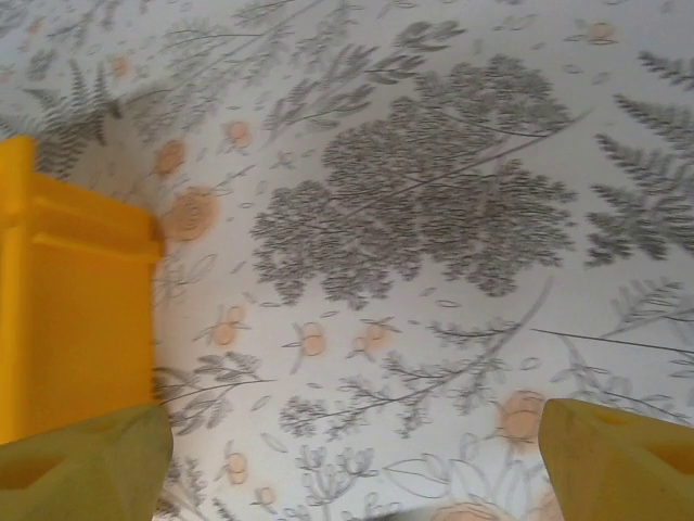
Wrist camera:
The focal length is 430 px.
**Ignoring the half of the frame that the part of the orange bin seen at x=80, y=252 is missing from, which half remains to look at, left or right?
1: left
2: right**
1

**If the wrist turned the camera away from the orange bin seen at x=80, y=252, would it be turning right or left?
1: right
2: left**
1

